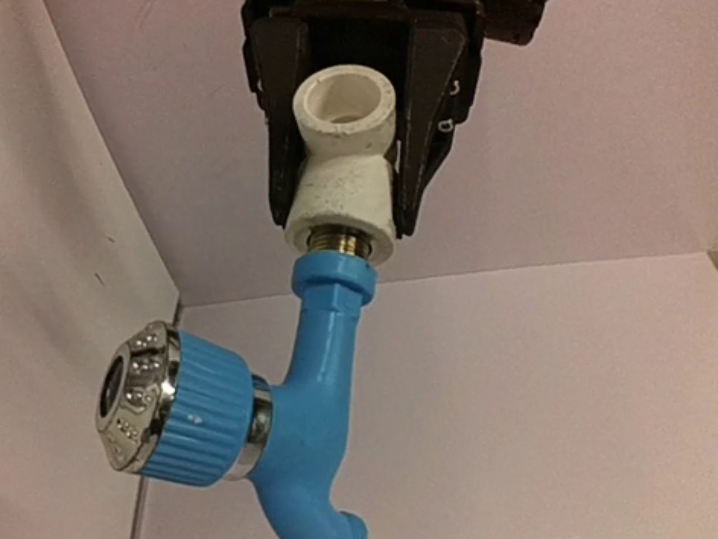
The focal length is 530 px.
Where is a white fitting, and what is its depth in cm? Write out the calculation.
Pixel: (346, 101)
Edges: (304, 165), (391, 165)
Size in the image = 391 − 304 = 87 px
Actual size ≈ 2.9 cm
Distance from the camera = focal length × actual size / size in the image = 530 × 2.9 / 87 = 17.7 cm
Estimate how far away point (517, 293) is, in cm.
79.1
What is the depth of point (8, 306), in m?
0.41
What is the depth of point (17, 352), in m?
0.41
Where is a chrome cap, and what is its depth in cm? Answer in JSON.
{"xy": [139, 385], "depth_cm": 11.2}
